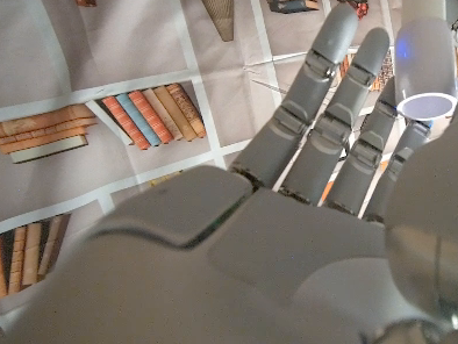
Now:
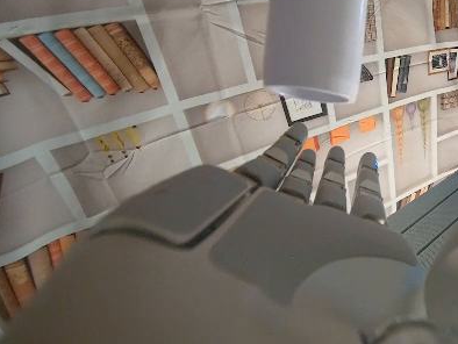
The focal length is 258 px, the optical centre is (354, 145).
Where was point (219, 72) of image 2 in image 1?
[255, 121]
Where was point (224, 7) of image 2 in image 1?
[263, 67]
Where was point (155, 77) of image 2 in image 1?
[202, 127]
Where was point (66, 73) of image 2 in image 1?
[132, 126]
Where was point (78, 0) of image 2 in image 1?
[149, 67]
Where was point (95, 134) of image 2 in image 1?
[148, 178]
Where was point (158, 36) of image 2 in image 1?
[208, 93]
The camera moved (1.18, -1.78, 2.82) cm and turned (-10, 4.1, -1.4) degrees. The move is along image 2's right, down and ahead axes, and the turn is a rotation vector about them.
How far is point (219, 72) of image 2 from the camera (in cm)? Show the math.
Same point in image 1: (255, 121)
Lens distortion: small, but non-square pixels can throw off triangulation
Depth by eye ≈ 52.0 cm
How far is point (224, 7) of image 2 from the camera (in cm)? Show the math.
Same point in image 1: (263, 67)
Lens distortion: small, but non-square pixels can throw off triangulation
Depth by eye ≈ 49.9 cm
